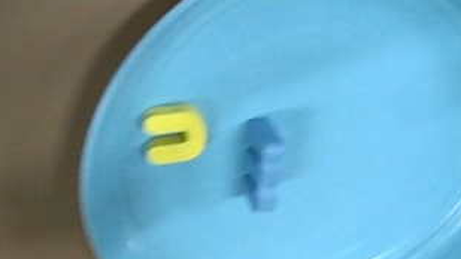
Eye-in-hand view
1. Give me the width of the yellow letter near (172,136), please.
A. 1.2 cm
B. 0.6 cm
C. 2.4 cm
C.
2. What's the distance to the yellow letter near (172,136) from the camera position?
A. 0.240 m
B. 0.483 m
A.
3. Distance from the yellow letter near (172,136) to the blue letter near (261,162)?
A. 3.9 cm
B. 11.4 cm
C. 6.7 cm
A.
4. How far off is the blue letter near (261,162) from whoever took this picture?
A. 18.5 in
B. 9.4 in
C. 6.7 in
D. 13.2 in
B.
